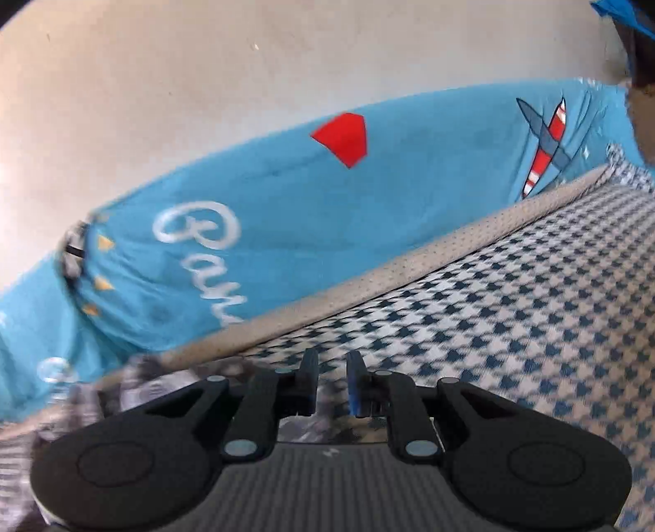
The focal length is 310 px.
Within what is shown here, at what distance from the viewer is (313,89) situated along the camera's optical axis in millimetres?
334

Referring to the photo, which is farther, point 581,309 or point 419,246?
point 419,246

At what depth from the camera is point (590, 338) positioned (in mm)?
145

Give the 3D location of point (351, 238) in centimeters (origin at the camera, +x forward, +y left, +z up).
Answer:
(29.8, -2.3, 2.6)

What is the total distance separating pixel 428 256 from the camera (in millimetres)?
278

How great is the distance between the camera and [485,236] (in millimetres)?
272

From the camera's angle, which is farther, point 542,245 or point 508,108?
point 508,108

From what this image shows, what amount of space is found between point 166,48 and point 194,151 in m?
0.149

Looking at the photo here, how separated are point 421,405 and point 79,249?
0.348 metres

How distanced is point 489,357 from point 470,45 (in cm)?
44.3

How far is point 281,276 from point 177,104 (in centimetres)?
25.0

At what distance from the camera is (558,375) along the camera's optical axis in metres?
0.139

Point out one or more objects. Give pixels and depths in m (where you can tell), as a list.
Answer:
- grey garment [323, 390]
- pale wall [203, 81]: 0.302 m

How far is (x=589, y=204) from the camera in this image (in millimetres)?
255

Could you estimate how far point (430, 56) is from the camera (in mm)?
340

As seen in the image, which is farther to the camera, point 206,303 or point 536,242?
point 206,303

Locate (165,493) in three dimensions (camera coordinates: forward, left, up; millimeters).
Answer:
(36, 28, -38)

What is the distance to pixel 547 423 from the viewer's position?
0.164ft
